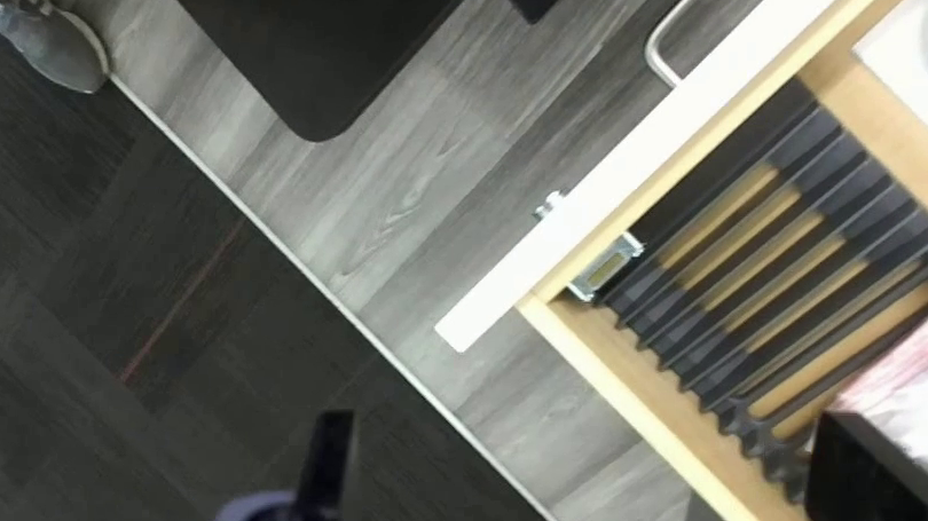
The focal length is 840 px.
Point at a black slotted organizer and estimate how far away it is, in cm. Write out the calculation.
Pixel: (796, 268)
Endpoints: (688, 391), (899, 183)
Size in pixels = sqrt((899 - 688)**2 + (391 - 183)**2) = 296 px
Actual size ~ 14.6 cm
Distance = focal length * actual size / size in pixels = 840 * 14.6 / 296 = 41.4 cm
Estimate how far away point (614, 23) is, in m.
1.051
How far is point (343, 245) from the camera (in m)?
1.269
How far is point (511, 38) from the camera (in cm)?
109.3
